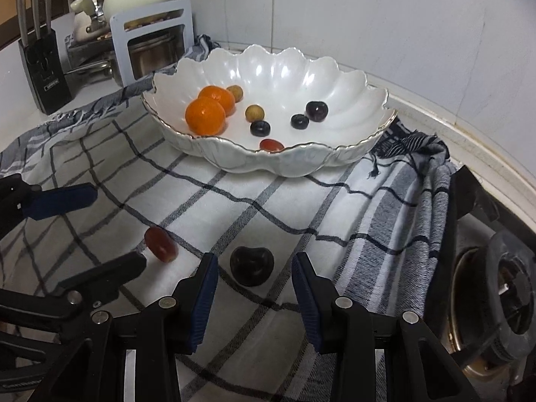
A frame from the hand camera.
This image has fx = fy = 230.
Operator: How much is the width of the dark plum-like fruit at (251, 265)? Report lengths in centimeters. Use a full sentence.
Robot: Edge to edge, the dark plum-like fruit at (251, 265) spans 2.9 cm.
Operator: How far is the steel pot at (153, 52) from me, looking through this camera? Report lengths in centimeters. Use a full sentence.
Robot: The distance between the lens and the steel pot at (153, 52) is 36.9 cm.
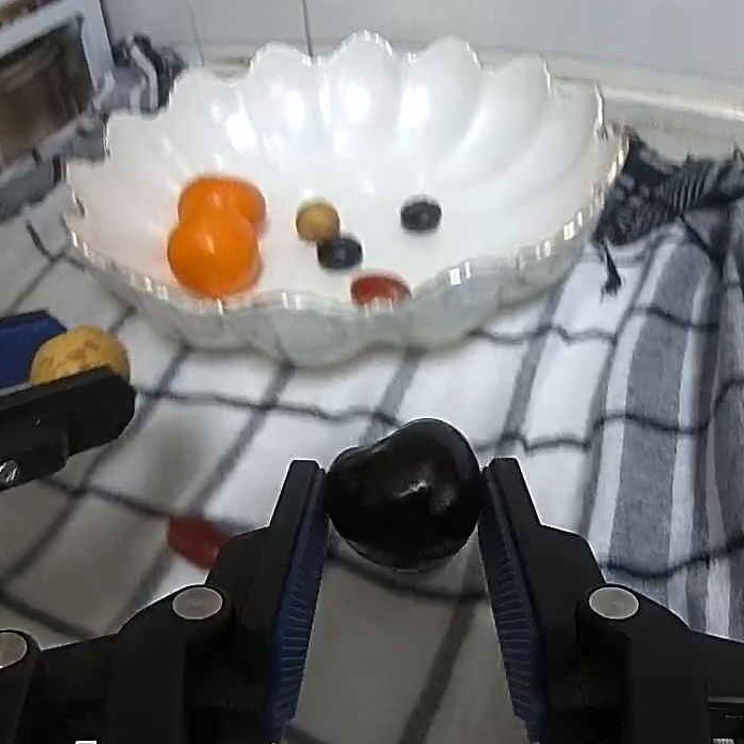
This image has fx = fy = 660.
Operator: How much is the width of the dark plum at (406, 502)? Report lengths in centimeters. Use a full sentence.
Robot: Edge to edge, the dark plum at (406, 502) spans 2.8 cm.
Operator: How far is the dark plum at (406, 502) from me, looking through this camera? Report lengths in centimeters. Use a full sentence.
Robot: The distance between the lens and the dark plum at (406, 502) is 10.9 cm.
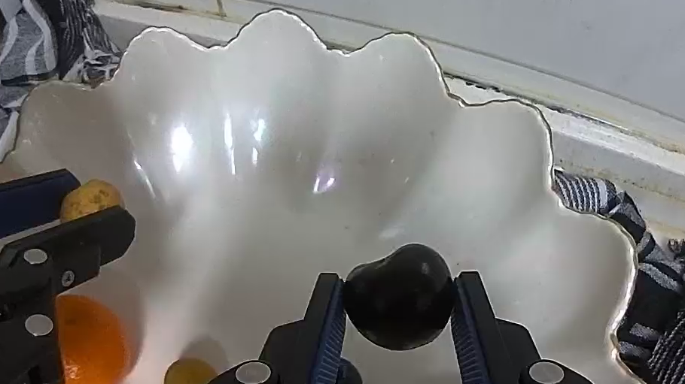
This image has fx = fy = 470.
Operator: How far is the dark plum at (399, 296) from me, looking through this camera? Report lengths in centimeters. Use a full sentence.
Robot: The distance between the lens and the dark plum at (399, 296) is 11.0 cm.
